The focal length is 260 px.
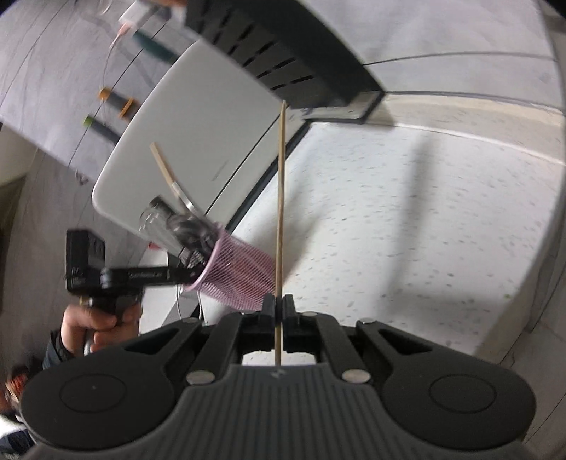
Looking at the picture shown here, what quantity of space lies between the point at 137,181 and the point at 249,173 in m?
0.205

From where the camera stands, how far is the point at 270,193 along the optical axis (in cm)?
46.8

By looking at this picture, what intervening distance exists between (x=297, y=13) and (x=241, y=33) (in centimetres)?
7.0

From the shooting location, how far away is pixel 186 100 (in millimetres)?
383

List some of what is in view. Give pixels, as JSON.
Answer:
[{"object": "wooden spatula", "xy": [281, 212]}]

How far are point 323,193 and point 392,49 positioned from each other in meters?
0.203

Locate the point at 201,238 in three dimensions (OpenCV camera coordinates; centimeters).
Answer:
(-8.4, 0.0, 28.1)

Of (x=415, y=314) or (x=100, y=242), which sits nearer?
(x=415, y=314)

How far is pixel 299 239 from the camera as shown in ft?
1.098

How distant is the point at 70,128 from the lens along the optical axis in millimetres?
422

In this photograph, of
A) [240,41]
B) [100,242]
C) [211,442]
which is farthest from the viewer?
[100,242]

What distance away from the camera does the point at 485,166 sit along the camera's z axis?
173 millimetres

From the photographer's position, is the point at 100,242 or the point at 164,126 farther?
the point at 164,126

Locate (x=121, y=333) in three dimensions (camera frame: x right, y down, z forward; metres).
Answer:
(-0.185, 0.110, 0.257)

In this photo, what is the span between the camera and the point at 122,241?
1.040 metres

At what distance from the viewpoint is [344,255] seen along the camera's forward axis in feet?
0.863

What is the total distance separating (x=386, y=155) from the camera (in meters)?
0.282

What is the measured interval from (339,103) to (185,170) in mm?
287
